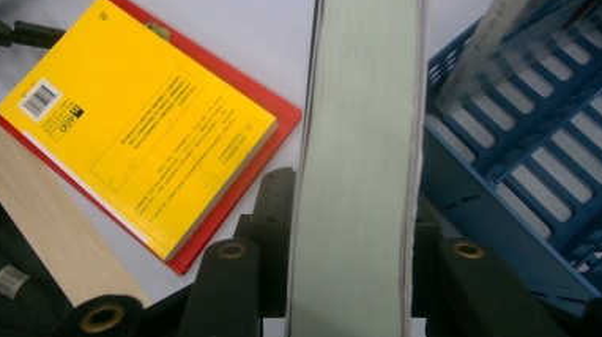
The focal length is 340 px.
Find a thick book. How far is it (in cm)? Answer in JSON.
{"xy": [130, 111], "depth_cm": 30.0}
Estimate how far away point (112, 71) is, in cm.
31.0
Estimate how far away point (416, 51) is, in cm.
7.0
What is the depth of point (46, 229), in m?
0.331
